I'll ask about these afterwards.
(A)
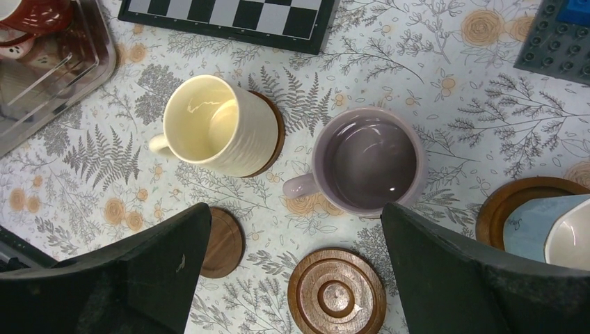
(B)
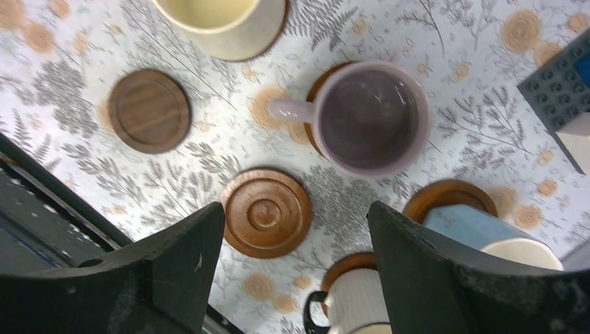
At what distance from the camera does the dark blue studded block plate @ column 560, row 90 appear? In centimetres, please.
30.2 cm
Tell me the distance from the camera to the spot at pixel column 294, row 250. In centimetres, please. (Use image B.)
36.4 cm
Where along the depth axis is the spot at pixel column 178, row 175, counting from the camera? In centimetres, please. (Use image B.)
34.5 cm
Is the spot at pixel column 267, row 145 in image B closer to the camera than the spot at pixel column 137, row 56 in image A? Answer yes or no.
Yes
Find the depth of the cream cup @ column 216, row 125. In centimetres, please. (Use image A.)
37.7 cm
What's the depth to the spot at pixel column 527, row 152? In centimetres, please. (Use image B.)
33.1 cm
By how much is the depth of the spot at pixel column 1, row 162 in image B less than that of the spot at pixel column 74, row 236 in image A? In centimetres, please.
11.8 cm
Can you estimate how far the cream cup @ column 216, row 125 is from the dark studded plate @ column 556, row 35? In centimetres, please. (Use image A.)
36.9 cm
